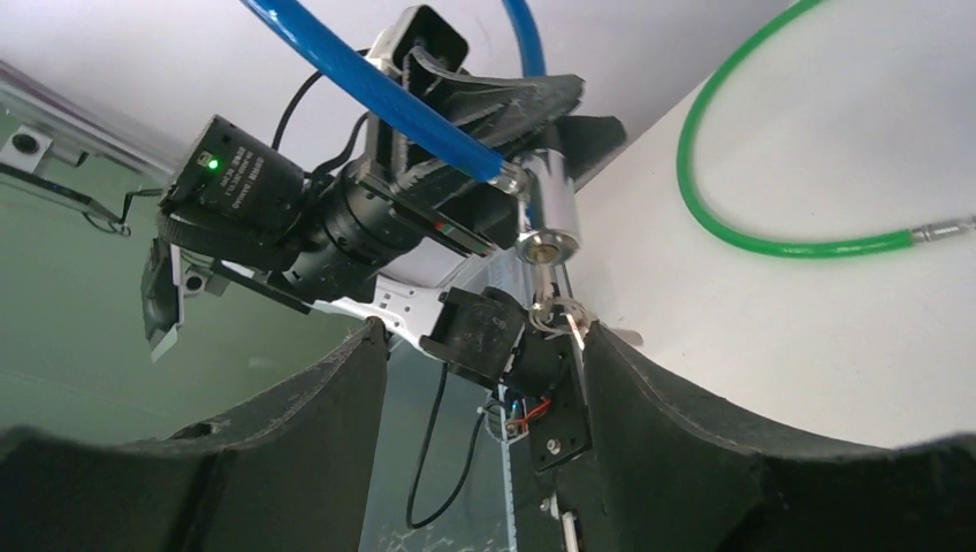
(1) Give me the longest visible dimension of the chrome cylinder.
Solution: 45 mm
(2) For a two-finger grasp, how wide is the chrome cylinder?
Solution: 20 mm
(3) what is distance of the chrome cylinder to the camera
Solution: 178 mm
